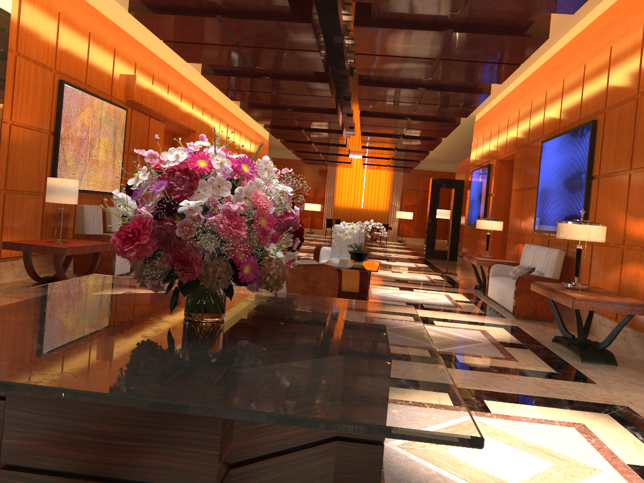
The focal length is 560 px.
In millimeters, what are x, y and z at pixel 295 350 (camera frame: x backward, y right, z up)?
(-1626, -78, -383)

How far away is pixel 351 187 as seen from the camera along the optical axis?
94.3 feet

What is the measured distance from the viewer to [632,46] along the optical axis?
6111 millimetres

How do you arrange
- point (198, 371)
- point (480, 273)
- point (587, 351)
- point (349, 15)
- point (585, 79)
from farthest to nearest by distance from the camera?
point (480, 273)
point (349, 15)
point (585, 79)
point (587, 351)
point (198, 371)

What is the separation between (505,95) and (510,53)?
5.64 m

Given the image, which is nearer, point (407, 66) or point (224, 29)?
point (224, 29)

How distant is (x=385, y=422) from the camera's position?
1.12 m

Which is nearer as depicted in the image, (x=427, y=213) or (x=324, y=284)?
(x=324, y=284)

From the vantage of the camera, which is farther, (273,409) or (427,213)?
(427,213)

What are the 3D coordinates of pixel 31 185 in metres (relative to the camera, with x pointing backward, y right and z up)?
(-6.94, -3.62, 0.42)

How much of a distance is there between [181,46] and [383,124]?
6038 mm

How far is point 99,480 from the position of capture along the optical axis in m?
1.30

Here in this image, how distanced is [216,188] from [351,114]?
611 inches

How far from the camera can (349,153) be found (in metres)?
20.8

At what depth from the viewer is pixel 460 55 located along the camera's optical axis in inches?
277

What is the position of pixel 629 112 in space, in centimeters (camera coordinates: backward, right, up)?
(-605, 333, 116)

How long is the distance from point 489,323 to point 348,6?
4.85 metres

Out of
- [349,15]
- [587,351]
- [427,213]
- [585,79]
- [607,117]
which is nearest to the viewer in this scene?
[587,351]

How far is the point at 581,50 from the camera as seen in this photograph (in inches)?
304

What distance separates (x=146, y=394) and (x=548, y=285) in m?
5.35

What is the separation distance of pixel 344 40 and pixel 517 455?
814 cm

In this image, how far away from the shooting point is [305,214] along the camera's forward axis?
2906 centimetres

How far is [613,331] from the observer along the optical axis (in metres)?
5.13
